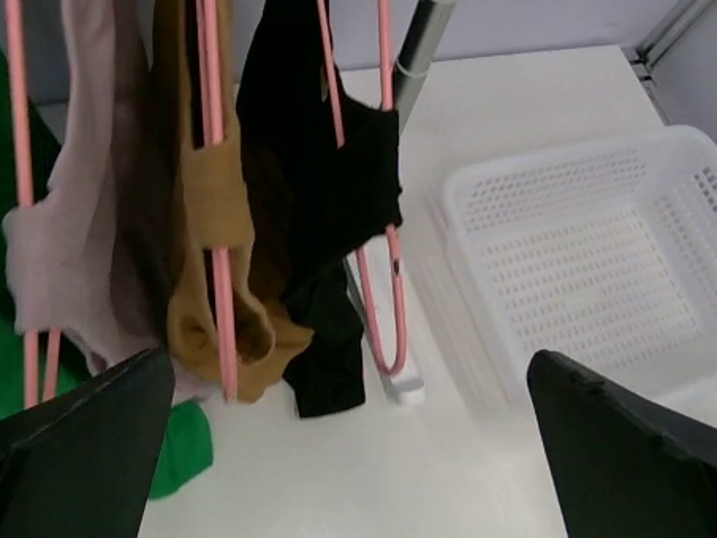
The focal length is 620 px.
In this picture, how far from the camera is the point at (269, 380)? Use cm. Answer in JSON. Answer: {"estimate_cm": 52.4}
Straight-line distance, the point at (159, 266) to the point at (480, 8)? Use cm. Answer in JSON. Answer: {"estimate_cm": 47.7}
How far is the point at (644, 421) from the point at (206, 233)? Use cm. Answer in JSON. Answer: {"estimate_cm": 17.9}
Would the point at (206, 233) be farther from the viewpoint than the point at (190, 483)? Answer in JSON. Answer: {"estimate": false}
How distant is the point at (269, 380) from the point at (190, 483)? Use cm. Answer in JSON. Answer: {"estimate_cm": 10.6}
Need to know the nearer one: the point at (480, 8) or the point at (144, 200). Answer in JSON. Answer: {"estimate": "point at (144, 200)"}
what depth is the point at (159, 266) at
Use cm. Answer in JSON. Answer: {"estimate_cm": 50.4}
